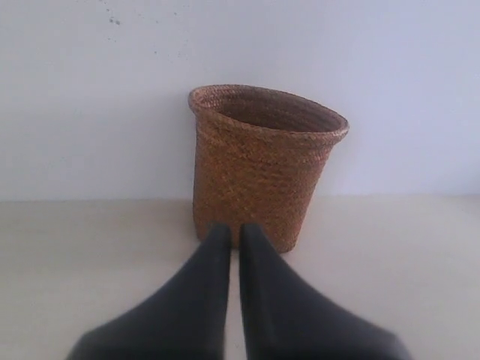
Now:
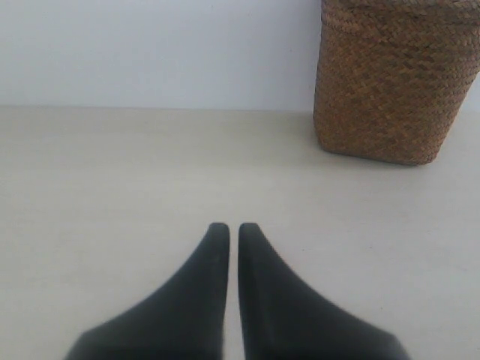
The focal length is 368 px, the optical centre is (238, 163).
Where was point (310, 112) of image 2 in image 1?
[189, 202]
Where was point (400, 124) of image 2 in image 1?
[263, 221]
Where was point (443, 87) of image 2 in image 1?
[292, 192]
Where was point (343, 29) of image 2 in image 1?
[212, 143]
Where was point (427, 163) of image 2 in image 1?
[289, 251]
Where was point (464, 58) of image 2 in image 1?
[305, 171]
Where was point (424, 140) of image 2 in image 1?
[282, 233]
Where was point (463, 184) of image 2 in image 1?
[315, 270]
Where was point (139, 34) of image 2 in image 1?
[15, 130]
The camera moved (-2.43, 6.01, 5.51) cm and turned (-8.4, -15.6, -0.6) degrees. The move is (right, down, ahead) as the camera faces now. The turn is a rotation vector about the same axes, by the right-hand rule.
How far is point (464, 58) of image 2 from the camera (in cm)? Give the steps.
Same point in image 1: (305, 171)
Lens distortion: small
Corrected for the turn = (305, 171) rotated by (8.4, 15.6, 0.6) degrees = (418, 116)
Disparity in y = 116 - 58 = 58 px
Pixels from centre = 116 - 163 = -47 px
Depth = (focal length * move down - pixels from centre * move ahead) / disparity = (368 * 6.01 - (-47) * 5.51) / 58 = (2211.68 - (-258.97)) / 58 = 2470.65 / 58 = 42.6 cm
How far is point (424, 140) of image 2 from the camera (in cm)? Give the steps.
Same point in image 1: (282, 233)
Lens distortion: small
Corrected for the turn = (282, 233) rotated by (8.4, 15.6, 0.6) degrees = (388, 182)
Disparity in y = 182 - 140 = 42 px
Pixels from centre = 182 - 163 = 19 px
Depth = (focal length * move down - pixels from centre * move ahead) / disparity = (368 * 6.01 - 19 * 5.51) / 42 = (2211.68 - 104.69) / 42 = 2106.99 / 42 = 50.2 cm
